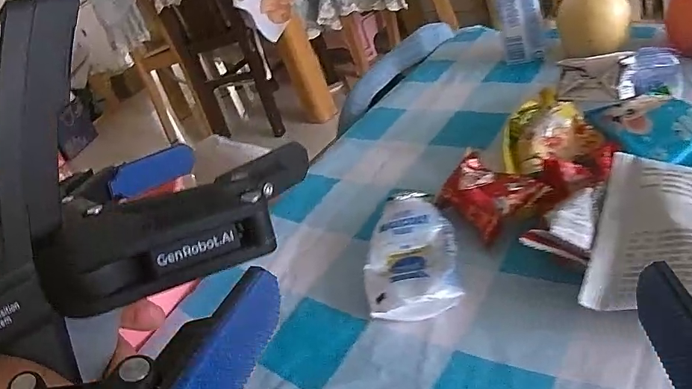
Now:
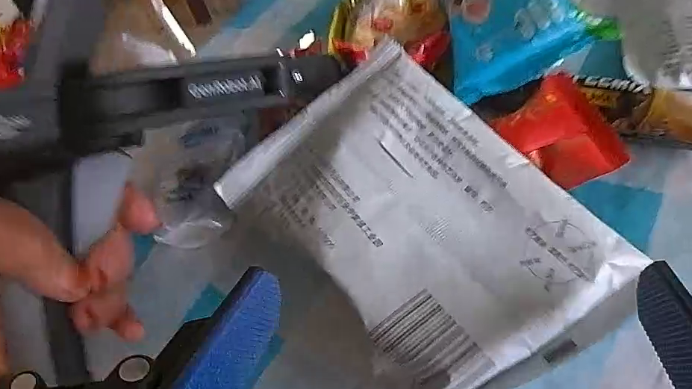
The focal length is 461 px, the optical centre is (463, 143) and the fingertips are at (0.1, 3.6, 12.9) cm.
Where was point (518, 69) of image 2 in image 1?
[688, 161]
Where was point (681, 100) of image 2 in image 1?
out of view
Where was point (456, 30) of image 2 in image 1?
[626, 141]
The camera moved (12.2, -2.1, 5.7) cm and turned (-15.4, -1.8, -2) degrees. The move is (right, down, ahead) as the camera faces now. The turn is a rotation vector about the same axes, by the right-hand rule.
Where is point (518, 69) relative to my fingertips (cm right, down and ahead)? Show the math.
Match in image 1: (688, 161)
Lens distortion: too large to triangulate
Estimated depth: about 19.4 cm
Right of the camera = (x - centre x) * depth / focal length = (518 - 463) * 19.4 / 461 = 2.3 cm
Down from the camera = (y - centre y) * depth / focal length = (69 - 143) * 19.4 / 461 = -3.1 cm
From the fingertips = (right, down, depth) - fingertips = (2.3, -3.1, 19.4) - (0.1, 3.6, 12.9) = (2.2, -6.7, 6.5) cm
If I closed now, would that point be between the fingertips? no
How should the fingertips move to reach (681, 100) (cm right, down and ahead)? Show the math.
Match in image 1: out of view, so can't triangulate
Estimated depth: about 17.9 cm
Right of the camera: about 9.2 cm
Down from the camera: about -1.8 cm
From the fingertips = (right, down, depth) - fingertips = (9.2, -1.8, 17.9) - (0.1, 3.6, 12.9) = (9.1, -5.4, 5.0) cm
If I closed now, would that point be between the fingertips? no
